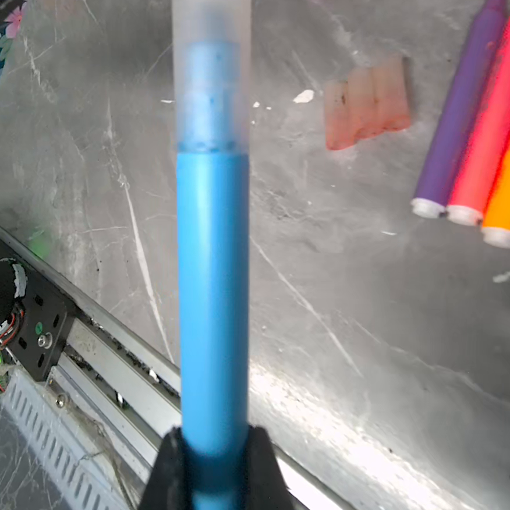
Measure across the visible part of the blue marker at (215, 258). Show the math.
Actual span ≈ 1.4 cm
Endpoints: (179, 259), (248, 258)
Span in the image = sqrt((248 - 179)^2 + (259 - 258)^2) = 69 px
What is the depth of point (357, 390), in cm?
20.3
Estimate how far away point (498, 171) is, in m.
0.180
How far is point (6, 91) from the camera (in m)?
0.535
